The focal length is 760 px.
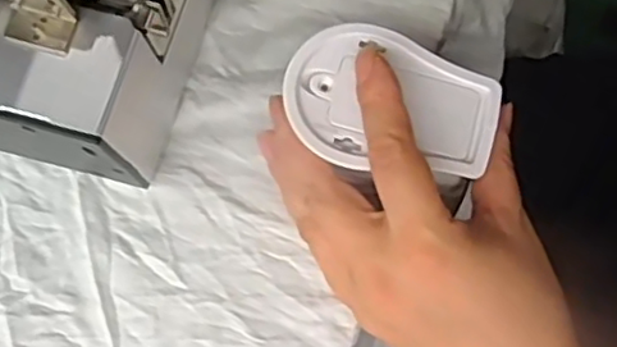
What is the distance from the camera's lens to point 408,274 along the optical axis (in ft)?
0.954

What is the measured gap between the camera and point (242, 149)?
367mm

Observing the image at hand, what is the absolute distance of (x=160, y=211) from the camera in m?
0.361

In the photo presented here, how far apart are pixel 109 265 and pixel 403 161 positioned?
0.491 ft

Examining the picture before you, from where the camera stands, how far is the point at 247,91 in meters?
0.370

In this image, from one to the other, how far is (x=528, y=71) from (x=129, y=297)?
1.227 ft

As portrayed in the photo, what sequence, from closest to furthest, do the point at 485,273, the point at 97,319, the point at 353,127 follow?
the point at 485,273 → the point at 353,127 → the point at 97,319

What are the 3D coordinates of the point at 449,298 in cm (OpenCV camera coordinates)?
(5.3, 4.7, 28.5)

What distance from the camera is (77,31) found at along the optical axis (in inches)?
11.81

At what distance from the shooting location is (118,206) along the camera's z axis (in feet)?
1.190

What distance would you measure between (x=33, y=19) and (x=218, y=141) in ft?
0.343

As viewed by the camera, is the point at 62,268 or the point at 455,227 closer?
the point at 455,227

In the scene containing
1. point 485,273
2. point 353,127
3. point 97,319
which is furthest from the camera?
point 97,319

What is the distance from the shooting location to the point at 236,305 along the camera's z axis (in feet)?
1.141

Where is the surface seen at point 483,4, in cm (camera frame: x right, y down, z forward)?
(9.7, -9.4, 41.9)

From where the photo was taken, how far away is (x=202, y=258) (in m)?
0.355

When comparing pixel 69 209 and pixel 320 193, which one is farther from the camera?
pixel 69 209

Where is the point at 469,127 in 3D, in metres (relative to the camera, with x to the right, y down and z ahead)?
(0.068, -0.019, 0.319)

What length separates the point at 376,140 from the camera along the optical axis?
11.64 inches

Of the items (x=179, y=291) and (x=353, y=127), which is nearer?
(x=353, y=127)

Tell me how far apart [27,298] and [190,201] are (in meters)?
0.085

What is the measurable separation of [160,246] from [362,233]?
106mm

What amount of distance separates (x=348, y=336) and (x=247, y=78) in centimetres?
13.2
